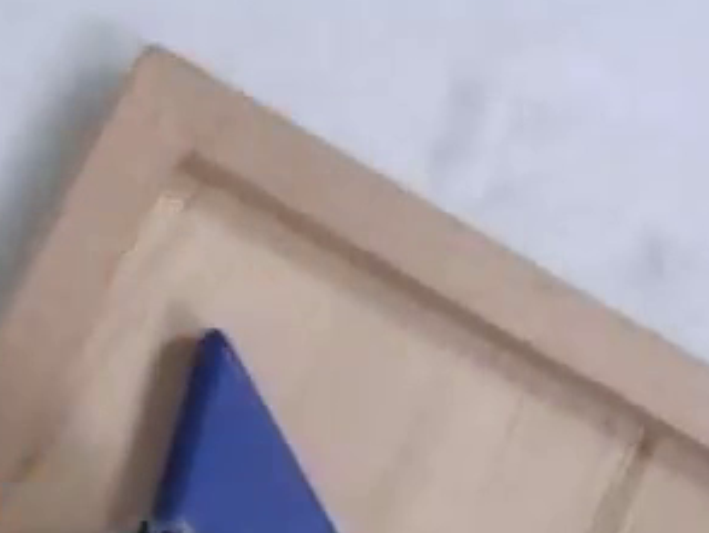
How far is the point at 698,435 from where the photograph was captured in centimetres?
14.5

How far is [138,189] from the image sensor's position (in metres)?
0.121

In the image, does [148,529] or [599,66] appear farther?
[599,66]

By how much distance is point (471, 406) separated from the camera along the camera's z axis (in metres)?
0.137

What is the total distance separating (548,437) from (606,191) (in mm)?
33

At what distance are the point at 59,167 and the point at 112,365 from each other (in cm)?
2.3

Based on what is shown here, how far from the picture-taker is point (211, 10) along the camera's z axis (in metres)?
0.130

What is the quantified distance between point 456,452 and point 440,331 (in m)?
0.015

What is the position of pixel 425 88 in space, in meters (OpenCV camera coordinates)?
(0.008, -0.022, 0.140)

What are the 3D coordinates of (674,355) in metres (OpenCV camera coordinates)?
(0.040, 0.011, 0.146)

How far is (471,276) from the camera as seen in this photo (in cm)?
13.4

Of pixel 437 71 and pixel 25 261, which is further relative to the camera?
pixel 437 71

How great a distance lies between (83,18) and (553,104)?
60 millimetres

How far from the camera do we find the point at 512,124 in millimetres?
145

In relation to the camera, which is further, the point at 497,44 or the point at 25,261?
the point at 497,44

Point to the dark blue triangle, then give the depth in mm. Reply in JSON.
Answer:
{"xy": [276, 524], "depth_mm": 127}

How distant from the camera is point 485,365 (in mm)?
137

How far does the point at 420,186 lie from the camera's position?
0.139 metres
